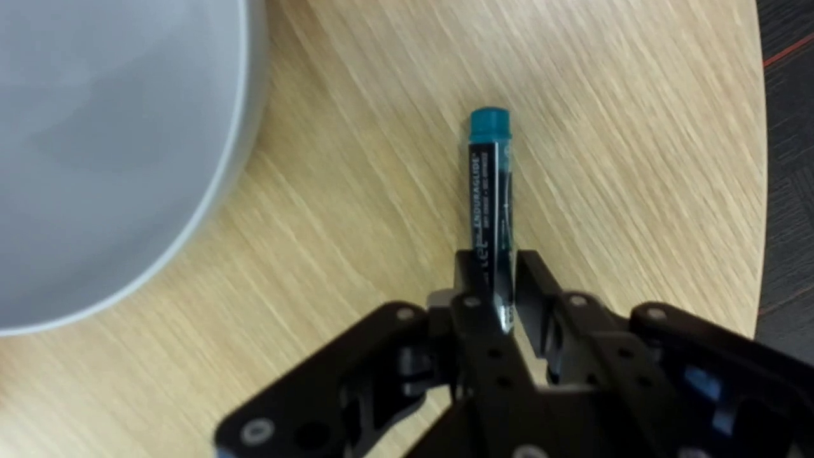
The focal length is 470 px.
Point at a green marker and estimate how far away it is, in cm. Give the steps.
Position in the image: (489, 191)
Opposite edges: (470, 221), (512, 220)
Span in the image = √((512 - 470)² + (221 - 220)²) = 42 px
True span ≈ 1.5 cm
Distance from the camera = focal length · true span / span in the image = 470 · 1.5 / 42 = 16.8 cm
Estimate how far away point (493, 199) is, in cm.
16.8
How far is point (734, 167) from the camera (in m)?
0.178
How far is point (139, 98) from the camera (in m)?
0.177
